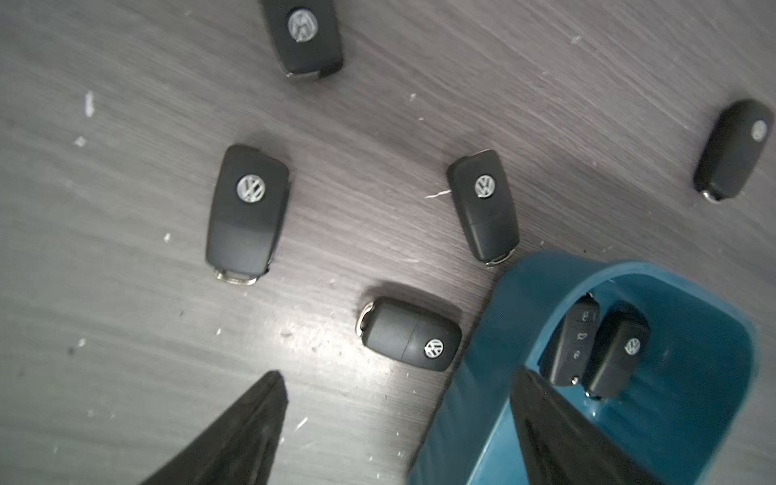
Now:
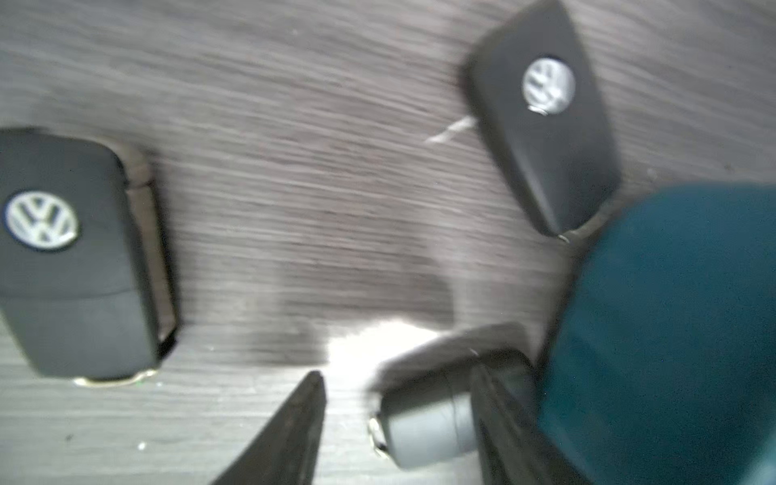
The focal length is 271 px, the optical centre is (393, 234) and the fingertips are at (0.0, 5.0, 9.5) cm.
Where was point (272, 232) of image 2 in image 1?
[336, 221]
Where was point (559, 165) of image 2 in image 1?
[487, 225]
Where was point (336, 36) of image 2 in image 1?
[393, 139]
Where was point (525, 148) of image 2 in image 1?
[471, 212]
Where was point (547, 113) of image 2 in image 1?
[483, 197]
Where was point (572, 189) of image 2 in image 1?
[492, 238]
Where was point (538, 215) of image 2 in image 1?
[475, 248]
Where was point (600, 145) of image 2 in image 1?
[508, 220]
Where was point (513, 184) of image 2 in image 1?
[465, 229]
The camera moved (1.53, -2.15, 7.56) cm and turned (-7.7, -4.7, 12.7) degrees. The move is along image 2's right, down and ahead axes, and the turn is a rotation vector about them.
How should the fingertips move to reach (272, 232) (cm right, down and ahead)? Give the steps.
Match in image 1: (336, 221)
Lens distortion: small
With the camera's turn undone = (336, 221) rotated by (7.7, 4.7, -12.7) degrees = (353, 195)
Parallax in x = 353 - 272 = 81 px
Pixels from centre = 353 - 393 = -40 px
Depth = (focal length * move right - pixels from centre * move ahead) / parallax = (271 * 1.53 - (-40) * 7.56) / 81 = (414.63 - (-302.4)) / 81 = 717.03 / 81 = 8.9 cm
Right of the camera = (x - centre x) * depth / focal length = (272 - 393) * 8.9 / 271 = -4.0 cm
Down from the camera = (y - centre y) * depth / focal length = (232 - 234) * 8.9 / 271 = -0.1 cm
Offset = (right, down, depth) - fingertips = (-4.0, -0.1, 8.9) - (0.0, 5.0, 9.5) = (-4.0, -5.1, -0.6) cm
Between the fingers? no
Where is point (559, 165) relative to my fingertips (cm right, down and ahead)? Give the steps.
Match in image 1: (487, 225)
Lens distortion: small
With the camera's turn undone = (487, 225) rotated by (7.7, 4.7, -12.7) degrees = (506, 163)
Parallax in x = 506 - 559 = -53 px
Pixels from centre = 506 - 393 = 113 px
Depth = (focal length * move right - pixels from centre * move ahead) / parallax = (271 * 1.53 - 113 * 7.56) / (-53) = (414.63 - 854.28) / (-53) = -439.65 / (-53) = 8.3 cm
Right of the camera = (x - centre x) * depth / focal length = (559 - 393) * 8.3 / 271 = 5.1 cm
Down from the camera = (y - centre y) * depth / focal length = (165 - 234) * 8.3 / 271 = -2.1 cm
Offset = (right, down, depth) - fingertips = (5.1, -2.1, 8.3) - (0.0, 5.0, 9.5) = (5.1, -7.1, -1.2) cm
Between the fingers? no
